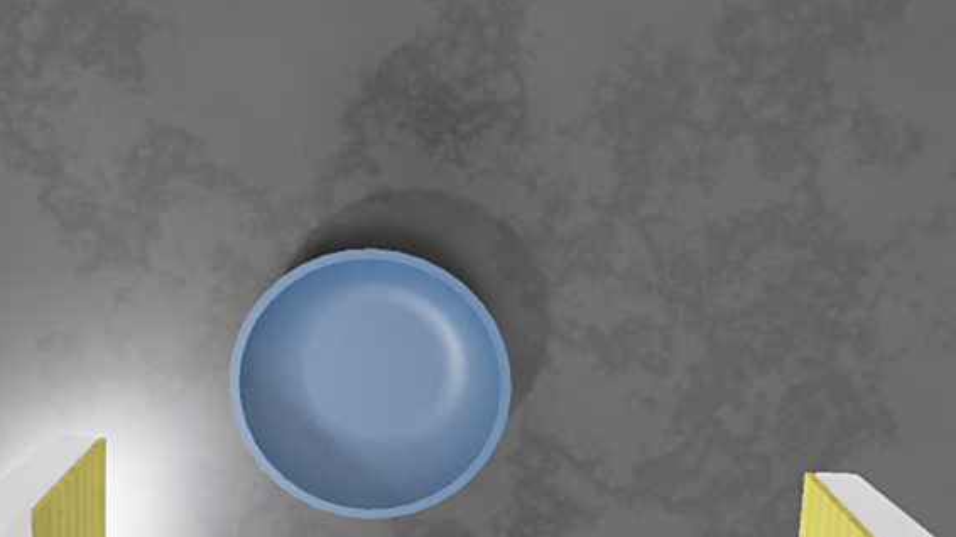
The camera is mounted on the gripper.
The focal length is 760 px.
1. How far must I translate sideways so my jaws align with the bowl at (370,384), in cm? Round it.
2 to the left
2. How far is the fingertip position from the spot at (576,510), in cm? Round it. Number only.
19
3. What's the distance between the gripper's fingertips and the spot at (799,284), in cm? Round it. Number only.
20
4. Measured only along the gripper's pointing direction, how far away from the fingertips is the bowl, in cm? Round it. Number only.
15
